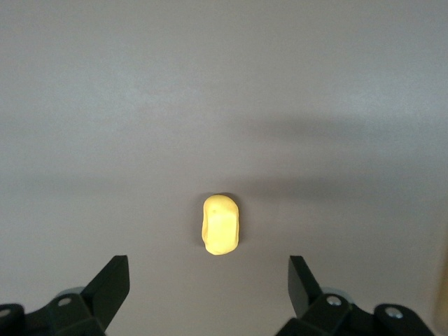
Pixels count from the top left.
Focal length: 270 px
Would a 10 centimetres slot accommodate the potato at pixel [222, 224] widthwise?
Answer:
Yes.
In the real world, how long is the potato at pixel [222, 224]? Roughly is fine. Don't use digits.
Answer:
Nine centimetres.
